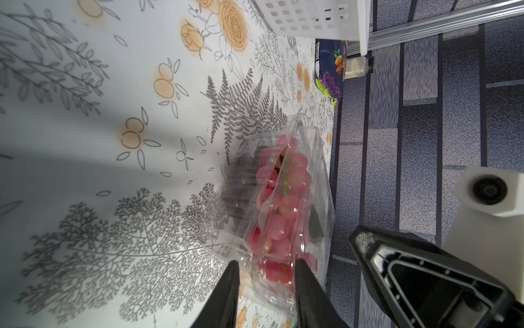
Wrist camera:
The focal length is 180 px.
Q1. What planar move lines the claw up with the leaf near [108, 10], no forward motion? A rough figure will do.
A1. Move the gripper 8cm left and 11cm up.

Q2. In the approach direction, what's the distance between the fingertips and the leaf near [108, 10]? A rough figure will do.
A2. 5cm along the approach axis.

